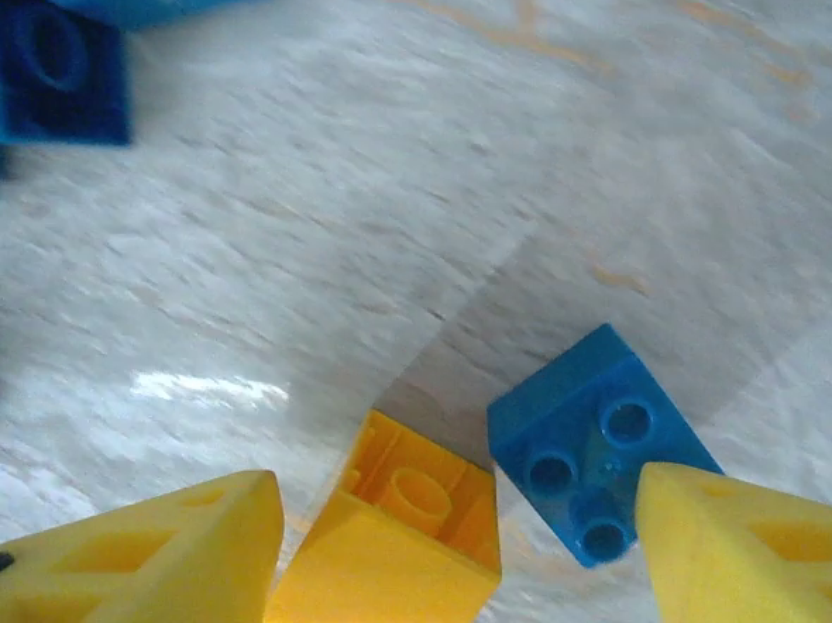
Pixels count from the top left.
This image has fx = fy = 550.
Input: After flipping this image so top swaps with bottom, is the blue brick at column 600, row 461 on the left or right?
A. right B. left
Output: A.
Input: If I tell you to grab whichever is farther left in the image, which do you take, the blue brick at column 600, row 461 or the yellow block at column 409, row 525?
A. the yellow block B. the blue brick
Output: A.
